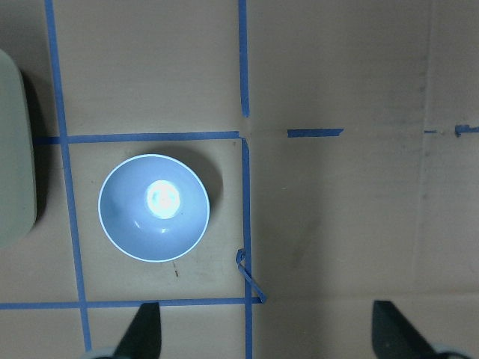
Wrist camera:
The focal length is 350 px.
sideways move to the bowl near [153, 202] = 133 millimeters left
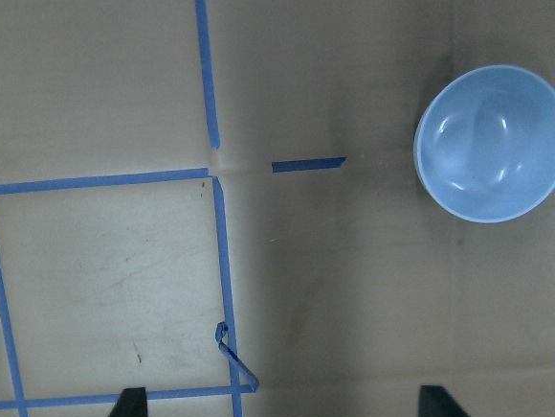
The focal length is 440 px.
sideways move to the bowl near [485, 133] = 216 millimeters right
